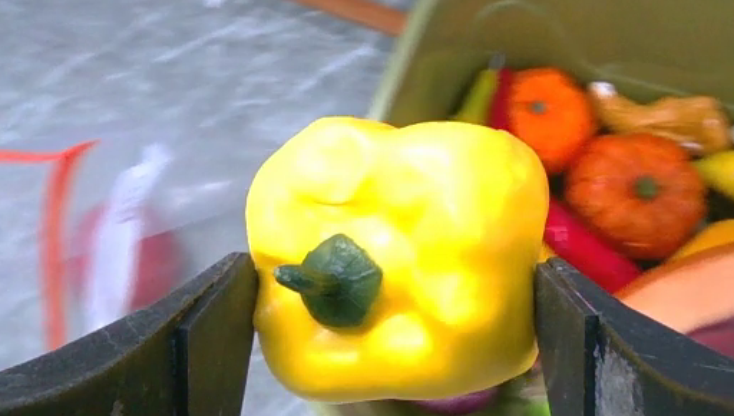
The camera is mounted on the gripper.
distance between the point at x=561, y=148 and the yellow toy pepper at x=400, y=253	26 centimetres
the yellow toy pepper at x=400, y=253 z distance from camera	13 centimetres
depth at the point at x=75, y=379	8 centimetres
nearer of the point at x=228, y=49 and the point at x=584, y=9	the point at x=584, y=9
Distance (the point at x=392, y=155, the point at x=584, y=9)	26 centimetres
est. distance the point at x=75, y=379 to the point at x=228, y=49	48 centimetres
